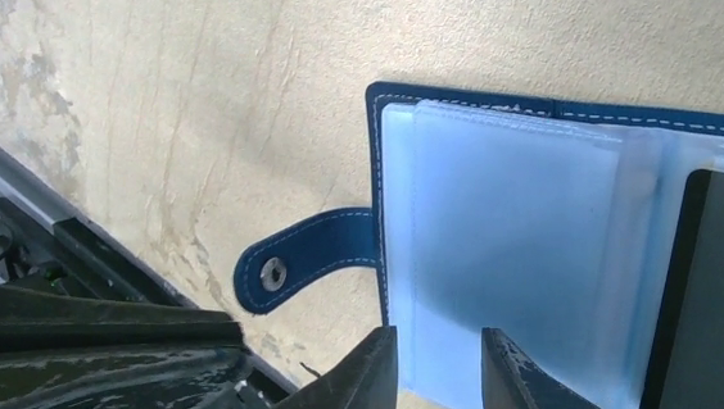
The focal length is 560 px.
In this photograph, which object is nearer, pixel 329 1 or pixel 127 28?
pixel 329 1

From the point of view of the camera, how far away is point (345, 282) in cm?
20.5

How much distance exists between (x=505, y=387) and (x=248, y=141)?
0.152 m

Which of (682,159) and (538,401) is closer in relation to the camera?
(538,401)

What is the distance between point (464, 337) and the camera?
0.163m

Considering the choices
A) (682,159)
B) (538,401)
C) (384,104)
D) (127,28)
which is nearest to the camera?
(538,401)

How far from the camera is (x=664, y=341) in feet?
0.400

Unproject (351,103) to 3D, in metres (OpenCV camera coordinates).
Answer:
(-0.003, -0.031, 0.178)

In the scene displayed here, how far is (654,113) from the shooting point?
0.117m

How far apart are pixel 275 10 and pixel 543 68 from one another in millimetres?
94

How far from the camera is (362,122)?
17.7 centimetres

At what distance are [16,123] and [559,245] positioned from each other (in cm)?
34.1

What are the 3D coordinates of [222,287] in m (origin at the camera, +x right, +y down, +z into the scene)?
(-0.062, 0.039, 0.264)

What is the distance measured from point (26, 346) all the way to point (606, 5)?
13.6cm

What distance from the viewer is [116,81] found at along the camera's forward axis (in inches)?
10.57

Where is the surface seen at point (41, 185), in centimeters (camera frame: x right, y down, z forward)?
(-19.2, -1.1, 37.0)

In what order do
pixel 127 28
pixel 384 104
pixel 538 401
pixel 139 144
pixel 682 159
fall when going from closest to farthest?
pixel 538 401 < pixel 682 159 < pixel 384 104 < pixel 127 28 < pixel 139 144

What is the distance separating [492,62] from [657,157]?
0.158 feet

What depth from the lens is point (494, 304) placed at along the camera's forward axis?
0.498 ft

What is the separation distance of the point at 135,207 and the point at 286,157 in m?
0.125

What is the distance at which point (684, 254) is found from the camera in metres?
0.115

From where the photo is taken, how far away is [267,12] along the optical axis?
0.191m

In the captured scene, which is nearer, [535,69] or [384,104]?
[535,69]
